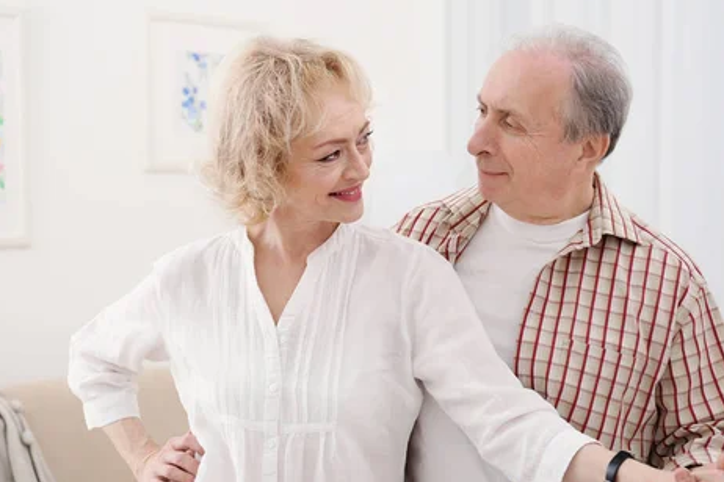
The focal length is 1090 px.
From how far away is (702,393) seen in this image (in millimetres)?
1656

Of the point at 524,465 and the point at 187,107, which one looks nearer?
the point at 524,465

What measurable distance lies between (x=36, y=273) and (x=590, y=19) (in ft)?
7.56

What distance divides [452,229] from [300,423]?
1.60 ft

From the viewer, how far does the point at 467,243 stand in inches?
71.6

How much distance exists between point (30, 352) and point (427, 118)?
2115mm

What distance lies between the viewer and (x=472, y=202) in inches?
72.8

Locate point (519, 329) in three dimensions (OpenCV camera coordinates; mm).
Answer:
(250, 140, 1725)

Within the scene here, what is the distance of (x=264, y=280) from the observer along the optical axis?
5.23ft

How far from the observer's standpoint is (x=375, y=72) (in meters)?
5.09

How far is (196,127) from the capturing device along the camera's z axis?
4.46 m

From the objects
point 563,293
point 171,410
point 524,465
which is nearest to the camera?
point 524,465

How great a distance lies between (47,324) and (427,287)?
2822 millimetres

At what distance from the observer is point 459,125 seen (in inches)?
195

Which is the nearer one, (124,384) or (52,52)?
(124,384)

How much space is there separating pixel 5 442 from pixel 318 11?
2.33 meters

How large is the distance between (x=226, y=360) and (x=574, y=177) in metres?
0.64

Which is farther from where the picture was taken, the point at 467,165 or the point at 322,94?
the point at 467,165

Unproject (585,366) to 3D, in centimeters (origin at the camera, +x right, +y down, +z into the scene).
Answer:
(35, 19, 168)

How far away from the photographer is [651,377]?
167 centimetres

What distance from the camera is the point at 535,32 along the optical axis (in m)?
1.78

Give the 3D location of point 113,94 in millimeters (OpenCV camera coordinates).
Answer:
(-950, -560, 4220)

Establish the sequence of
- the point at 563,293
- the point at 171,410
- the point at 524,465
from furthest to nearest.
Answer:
the point at 171,410 → the point at 563,293 → the point at 524,465
